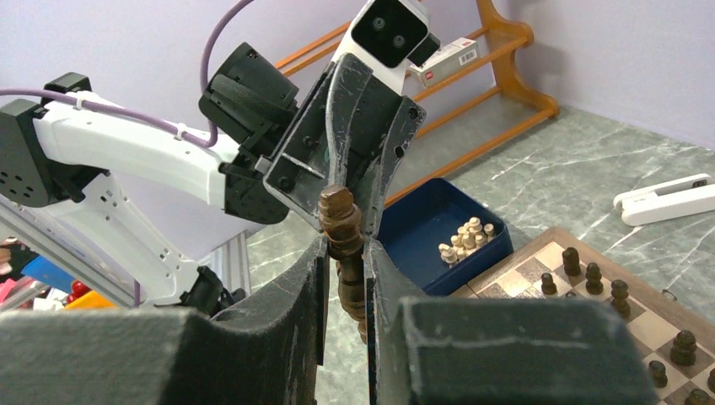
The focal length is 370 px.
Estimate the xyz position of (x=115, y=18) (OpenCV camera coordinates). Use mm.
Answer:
(-416, -304, 605)

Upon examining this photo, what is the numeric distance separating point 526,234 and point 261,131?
1.312 feet

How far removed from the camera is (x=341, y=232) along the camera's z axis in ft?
0.441

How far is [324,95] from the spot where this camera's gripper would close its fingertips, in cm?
12.0

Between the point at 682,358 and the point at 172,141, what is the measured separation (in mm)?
499

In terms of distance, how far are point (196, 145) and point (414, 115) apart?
8.76 inches

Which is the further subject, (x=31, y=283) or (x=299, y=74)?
(x=31, y=283)

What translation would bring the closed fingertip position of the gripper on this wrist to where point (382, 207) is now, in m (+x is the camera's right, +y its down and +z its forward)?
(0.016, -0.015, 0.050)

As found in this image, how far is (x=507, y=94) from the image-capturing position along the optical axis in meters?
0.794

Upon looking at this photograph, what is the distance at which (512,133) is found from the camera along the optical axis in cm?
67.9

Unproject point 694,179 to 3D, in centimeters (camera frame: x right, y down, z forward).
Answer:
(40.1, -2.6, 43.9)

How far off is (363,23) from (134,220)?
38.7cm

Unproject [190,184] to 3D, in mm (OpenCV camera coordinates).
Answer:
(-168, -16, 355)

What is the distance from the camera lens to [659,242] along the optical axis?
1.412 feet

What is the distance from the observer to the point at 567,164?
23.13 inches

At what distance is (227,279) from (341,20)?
0.568 m

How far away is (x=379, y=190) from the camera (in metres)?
0.204

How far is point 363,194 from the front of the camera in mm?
211

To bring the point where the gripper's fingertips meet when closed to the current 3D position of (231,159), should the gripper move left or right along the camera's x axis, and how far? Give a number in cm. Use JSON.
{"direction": "left", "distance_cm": 12.0}

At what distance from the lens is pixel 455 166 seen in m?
0.684

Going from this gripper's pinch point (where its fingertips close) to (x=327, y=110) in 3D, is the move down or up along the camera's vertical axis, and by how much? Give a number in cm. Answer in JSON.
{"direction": "up", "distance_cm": 7.0}

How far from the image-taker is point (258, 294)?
91mm

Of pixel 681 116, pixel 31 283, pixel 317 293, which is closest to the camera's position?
pixel 317 293

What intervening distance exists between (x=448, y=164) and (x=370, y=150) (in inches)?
18.71

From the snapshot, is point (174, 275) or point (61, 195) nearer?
point (61, 195)

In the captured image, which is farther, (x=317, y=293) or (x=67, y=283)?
(x=67, y=283)

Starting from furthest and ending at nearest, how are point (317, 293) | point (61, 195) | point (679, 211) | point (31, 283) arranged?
point (31, 283), point (679, 211), point (61, 195), point (317, 293)
